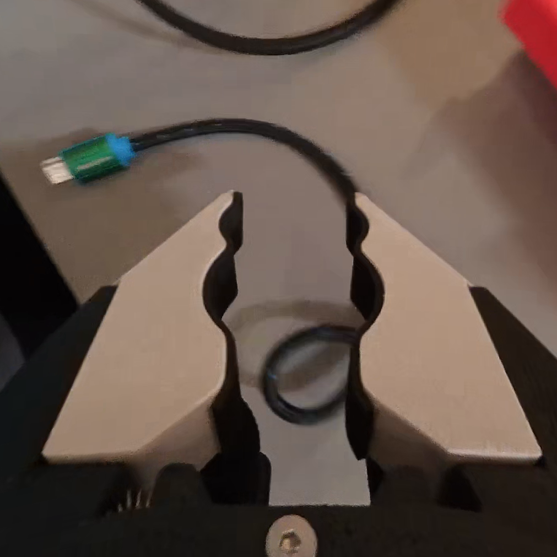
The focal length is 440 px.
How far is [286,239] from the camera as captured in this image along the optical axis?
0.699ft

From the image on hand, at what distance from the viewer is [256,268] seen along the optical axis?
21.4 centimetres

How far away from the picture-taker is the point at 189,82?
0.741 feet

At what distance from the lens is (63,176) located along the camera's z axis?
223mm

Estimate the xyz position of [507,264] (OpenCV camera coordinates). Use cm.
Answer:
(10.4, -0.8, 19.6)

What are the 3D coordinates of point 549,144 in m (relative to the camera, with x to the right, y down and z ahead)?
(0.126, -0.063, 0.196)

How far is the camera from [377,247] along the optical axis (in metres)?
0.10

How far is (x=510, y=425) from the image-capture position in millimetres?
68

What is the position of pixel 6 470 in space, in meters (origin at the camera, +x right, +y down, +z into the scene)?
(-0.037, 0.026, 0.066)

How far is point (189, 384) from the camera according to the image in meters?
0.08

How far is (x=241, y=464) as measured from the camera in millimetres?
210

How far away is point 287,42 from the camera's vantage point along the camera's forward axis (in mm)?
212
